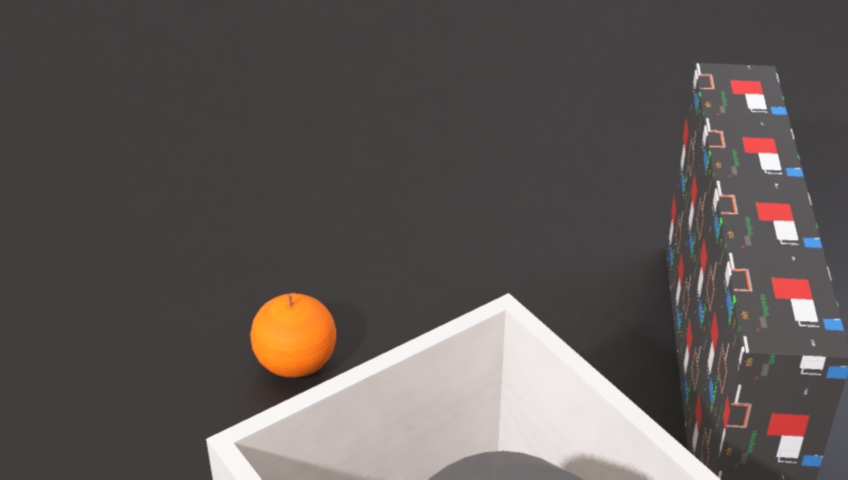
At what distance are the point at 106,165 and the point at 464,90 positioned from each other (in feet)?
1.154

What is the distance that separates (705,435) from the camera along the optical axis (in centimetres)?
80.1

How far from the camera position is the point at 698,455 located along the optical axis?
825mm

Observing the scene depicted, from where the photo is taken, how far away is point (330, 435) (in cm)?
69.7

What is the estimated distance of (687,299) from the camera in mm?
907

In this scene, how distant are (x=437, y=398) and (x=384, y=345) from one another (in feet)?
0.716

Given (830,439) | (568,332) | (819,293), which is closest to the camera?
(819,293)

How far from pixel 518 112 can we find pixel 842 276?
347 mm

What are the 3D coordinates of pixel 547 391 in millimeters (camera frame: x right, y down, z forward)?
(72, 88, 727)

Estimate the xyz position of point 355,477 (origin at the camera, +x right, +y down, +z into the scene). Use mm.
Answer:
(-40, 139, 732)

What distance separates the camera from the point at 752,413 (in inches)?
28.43

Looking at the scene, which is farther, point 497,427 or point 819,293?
point 497,427

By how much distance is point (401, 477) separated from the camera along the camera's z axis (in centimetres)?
76.1

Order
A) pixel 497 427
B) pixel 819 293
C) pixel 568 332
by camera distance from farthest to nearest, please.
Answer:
pixel 568 332 > pixel 497 427 > pixel 819 293

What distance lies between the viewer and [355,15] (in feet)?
4.438

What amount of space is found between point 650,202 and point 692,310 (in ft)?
0.746

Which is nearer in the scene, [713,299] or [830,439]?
[713,299]

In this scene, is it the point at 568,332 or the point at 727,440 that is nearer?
the point at 727,440

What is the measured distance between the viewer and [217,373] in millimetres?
931

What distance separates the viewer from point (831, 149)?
1155mm

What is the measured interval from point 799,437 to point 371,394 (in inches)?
9.93

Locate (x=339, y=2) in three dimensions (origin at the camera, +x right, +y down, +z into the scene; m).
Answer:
(-0.093, -0.261, 1.375)

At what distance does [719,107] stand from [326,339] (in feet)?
1.065
